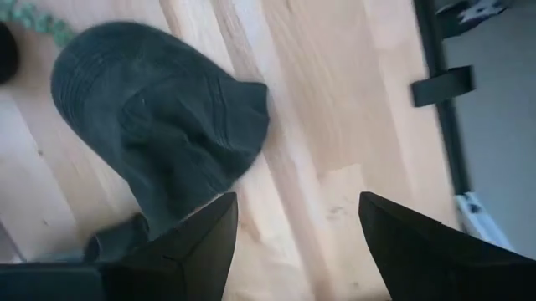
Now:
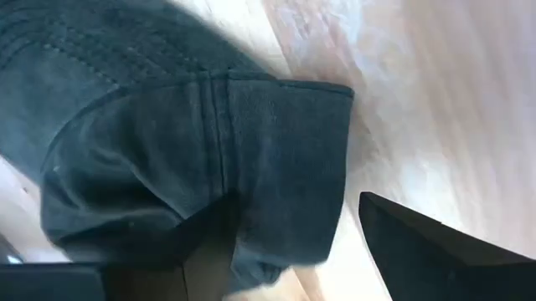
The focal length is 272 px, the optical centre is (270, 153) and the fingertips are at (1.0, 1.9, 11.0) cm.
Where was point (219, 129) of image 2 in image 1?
[218, 100]
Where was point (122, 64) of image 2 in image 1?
[172, 66]
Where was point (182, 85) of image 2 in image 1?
[199, 77]
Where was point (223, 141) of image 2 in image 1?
[220, 105]
